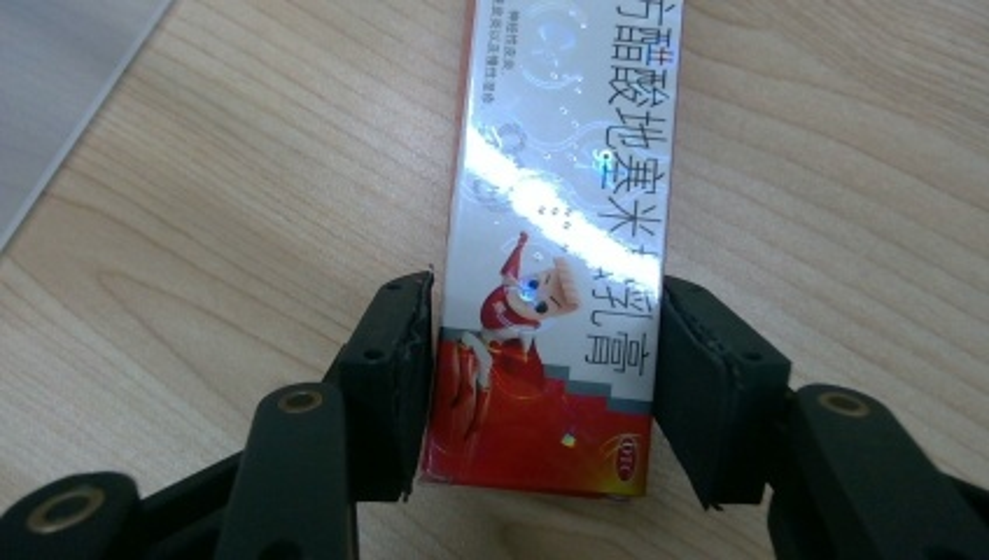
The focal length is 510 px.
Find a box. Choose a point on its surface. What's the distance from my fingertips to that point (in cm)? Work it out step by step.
Where the fingertips would meet: pixel (533, 318), depth ≈ 11.2 cm
Box: pixel (539, 416), depth ≈ 8.6 cm
Forward = object depth - fingertip depth = 8.6 - 11.2 = -2.6 cm
Right of the fingertips ≈ -0.1 cm
Down from the fingertips ≈ 1.5 cm
Total distance = √(forward² + right² + down²) = √((-2.6)² + (-0.1)² + 1.5²) = 3.0 cm
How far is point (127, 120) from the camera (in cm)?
11.8
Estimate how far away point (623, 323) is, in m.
0.087
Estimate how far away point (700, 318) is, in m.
0.081
